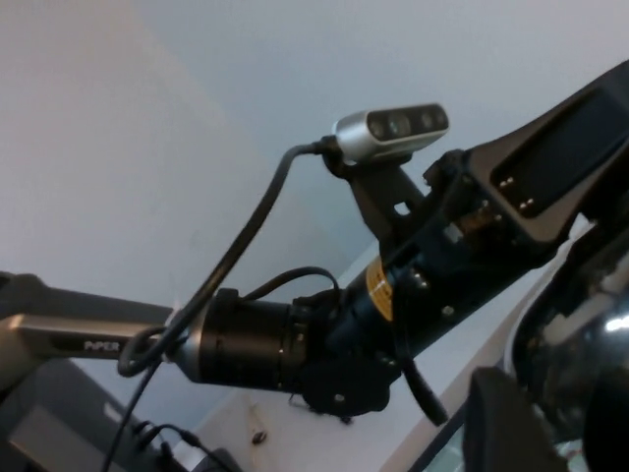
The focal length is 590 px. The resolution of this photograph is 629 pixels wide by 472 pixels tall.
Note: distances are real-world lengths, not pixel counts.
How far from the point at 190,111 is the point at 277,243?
272 millimetres

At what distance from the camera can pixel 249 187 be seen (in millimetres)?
1073

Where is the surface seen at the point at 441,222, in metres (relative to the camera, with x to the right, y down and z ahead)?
(0.058, -0.012, 0.268)

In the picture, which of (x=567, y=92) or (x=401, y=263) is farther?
(x=567, y=92)

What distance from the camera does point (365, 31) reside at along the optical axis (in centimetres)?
84.8

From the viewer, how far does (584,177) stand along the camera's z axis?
24.9cm

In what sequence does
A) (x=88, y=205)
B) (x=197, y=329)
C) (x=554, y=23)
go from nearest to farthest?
(x=197, y=329) < (x=554, y=23) < (x=88, y=205)

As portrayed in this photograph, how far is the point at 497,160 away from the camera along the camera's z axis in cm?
25.7

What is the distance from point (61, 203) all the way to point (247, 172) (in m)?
0.31

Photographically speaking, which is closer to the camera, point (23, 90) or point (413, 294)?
point (413, 294)

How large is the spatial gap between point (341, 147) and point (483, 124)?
57.9 centimetres

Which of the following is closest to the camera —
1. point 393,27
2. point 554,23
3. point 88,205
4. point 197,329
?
point 197,329

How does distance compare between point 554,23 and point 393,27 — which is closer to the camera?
point 554,23

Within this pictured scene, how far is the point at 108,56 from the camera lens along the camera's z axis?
968 mm

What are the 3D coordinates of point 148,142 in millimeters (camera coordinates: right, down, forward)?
(-276, -180, 1011)

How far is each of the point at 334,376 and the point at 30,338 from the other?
0.20 metres

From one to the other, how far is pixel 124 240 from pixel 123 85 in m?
0.26

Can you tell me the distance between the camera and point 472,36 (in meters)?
0.76

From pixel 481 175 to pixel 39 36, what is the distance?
0.89 meters

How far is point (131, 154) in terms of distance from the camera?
1.01 m

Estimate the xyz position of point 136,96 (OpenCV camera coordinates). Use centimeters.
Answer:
(-29.1, -25.1, 99.1)

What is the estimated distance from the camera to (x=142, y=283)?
105.7cm

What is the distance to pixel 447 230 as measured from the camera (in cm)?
26.7
